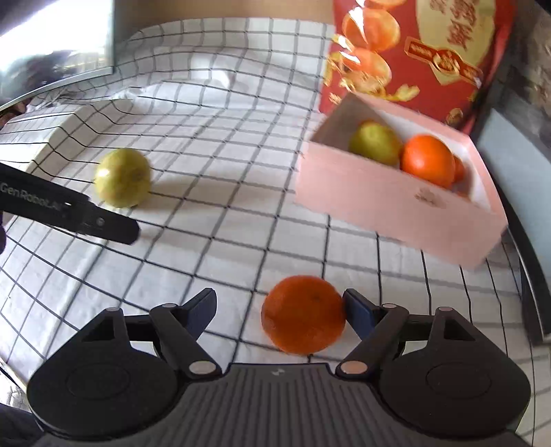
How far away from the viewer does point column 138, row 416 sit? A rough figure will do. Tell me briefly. About 4cm from the camera.
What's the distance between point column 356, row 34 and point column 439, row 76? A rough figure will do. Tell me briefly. Somewhere around 13cm.
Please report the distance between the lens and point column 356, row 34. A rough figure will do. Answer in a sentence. It's 28cm away.
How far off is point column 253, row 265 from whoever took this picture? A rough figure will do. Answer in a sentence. That's 20cm.
